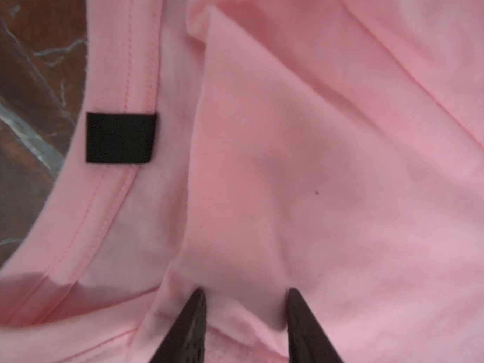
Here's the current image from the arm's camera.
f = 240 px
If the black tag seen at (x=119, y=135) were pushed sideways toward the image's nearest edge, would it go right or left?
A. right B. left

B.

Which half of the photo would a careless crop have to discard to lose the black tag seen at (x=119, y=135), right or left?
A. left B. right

A.

